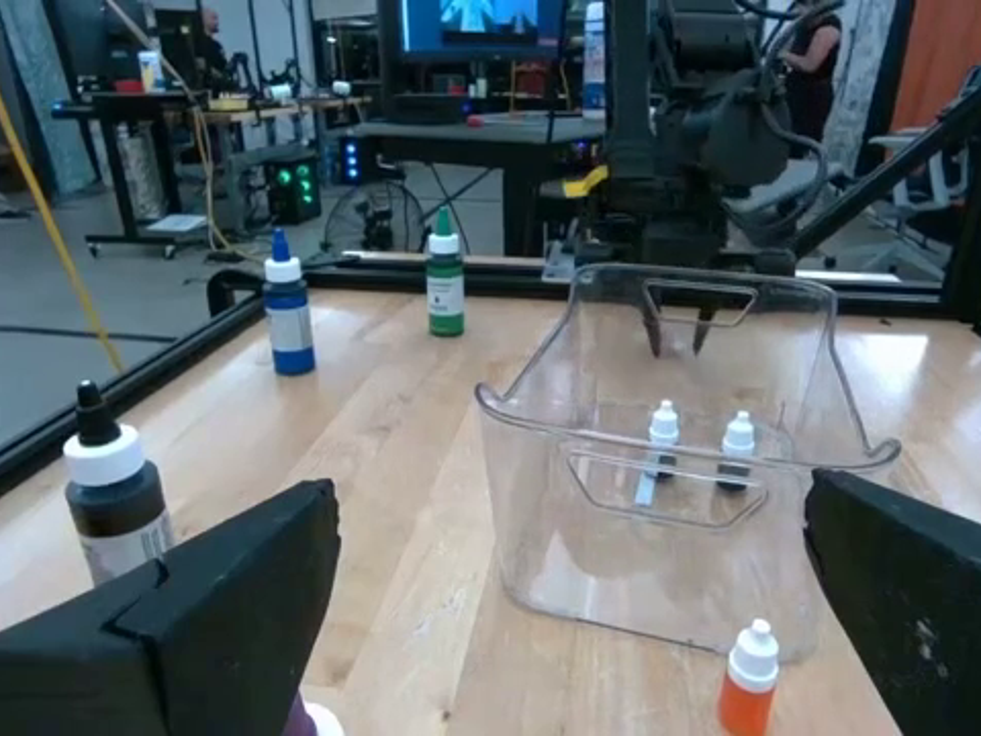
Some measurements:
### Could you work out how far sideways the hand must move to line up with the orange bottle in centimeters? Count right as positive.
+7.7

### gripper pushed 7.9 centimetres where it points... still short of the container at (671,571)? Return a boolean.
true

### From the wrist cam's point of view, where is the container at (671,571) relative to the gripper's aim, horizontally and vertically in centimeters? Use signs: + is right and up.
+6.0, -12.0

### How far is it, along the gripper's heading, from the fingertips to the orange bottle in centimeters?
8.9

